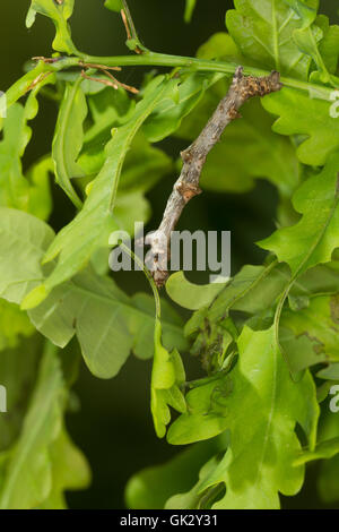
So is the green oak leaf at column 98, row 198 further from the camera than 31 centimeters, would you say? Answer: nope
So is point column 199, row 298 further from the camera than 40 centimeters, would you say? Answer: nope
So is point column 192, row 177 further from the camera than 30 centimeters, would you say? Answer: nope
